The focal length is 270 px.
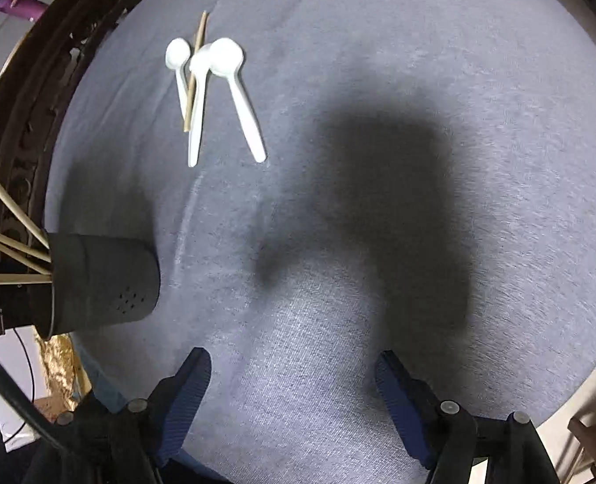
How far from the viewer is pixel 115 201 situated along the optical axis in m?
0.25

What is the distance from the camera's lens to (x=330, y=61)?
0.18 m

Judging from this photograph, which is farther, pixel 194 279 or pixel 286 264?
pixel 194 279

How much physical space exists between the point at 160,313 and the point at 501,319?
262 mm

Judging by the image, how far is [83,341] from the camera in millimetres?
272

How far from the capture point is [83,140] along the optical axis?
12.39 inches

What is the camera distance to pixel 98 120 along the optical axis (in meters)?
0.30

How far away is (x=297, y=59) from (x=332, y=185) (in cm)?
12.0

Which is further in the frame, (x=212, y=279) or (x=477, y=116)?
(x=212, y=279)

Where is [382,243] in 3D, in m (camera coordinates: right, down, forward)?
(0.050, 0.000, 0.156)

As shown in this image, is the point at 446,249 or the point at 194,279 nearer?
the point at 446,249

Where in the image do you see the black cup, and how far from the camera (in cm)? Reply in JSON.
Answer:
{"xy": [104, 277], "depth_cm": 16.4}

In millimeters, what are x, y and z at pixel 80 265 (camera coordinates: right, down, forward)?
(-154, 11, 147)

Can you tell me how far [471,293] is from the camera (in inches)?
5.27

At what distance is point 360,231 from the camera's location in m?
0.16

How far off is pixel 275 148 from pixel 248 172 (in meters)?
0.03

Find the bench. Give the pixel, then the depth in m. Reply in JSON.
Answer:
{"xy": [417, 79], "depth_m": 0.154}

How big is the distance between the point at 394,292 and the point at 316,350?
0.202ft

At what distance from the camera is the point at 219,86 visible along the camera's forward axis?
0.697 feet
